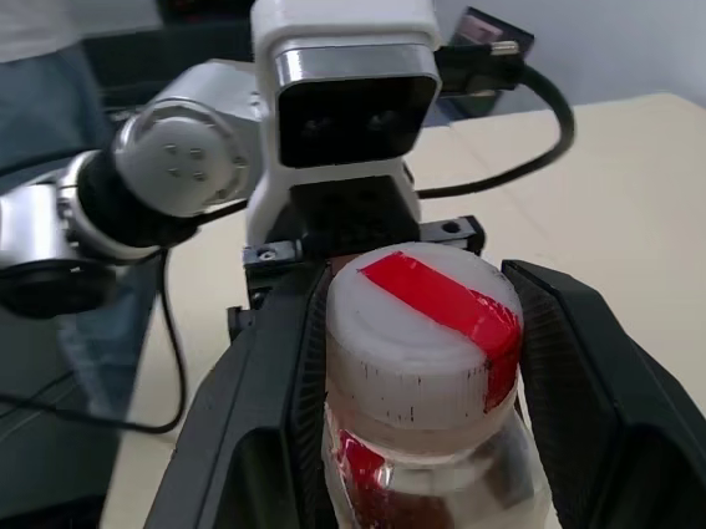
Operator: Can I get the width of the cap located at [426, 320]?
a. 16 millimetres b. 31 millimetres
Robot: b
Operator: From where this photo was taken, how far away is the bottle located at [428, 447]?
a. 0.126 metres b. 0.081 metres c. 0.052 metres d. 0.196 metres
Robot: b
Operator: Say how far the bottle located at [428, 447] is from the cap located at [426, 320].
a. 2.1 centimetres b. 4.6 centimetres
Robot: a
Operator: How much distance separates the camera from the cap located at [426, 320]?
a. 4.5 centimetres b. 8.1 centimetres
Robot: b
